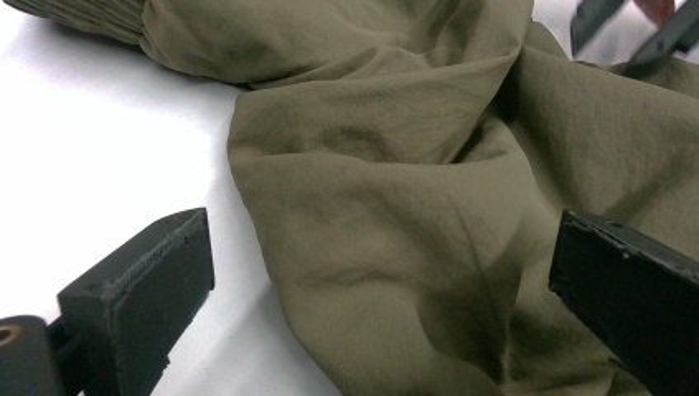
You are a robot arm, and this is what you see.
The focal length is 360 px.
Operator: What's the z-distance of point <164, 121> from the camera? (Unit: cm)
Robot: The depth is 16.4 cm.
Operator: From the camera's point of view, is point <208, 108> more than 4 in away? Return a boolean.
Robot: true
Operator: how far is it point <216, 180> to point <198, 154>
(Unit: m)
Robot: ~0.016 m
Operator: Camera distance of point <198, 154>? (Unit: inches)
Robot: Depth: 6.2 in.
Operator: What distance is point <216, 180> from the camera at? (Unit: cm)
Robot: 15.4 cm.
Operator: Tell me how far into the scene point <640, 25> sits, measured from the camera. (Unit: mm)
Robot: 291 mm or so.
